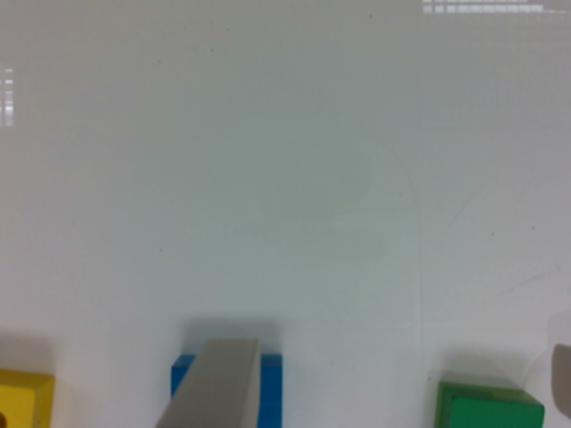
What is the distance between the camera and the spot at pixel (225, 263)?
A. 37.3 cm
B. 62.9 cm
A. 37.3 cm
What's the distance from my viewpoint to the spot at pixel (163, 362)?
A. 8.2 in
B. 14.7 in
B. 14.7 in
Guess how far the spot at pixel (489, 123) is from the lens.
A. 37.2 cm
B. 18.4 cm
A. 37.2 cm
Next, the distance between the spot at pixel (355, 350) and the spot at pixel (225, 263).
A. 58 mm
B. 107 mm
B. 107 mm
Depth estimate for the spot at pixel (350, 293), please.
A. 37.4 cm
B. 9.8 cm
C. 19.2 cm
A. 37.4 cm
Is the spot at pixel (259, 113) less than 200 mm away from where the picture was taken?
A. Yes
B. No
B. No
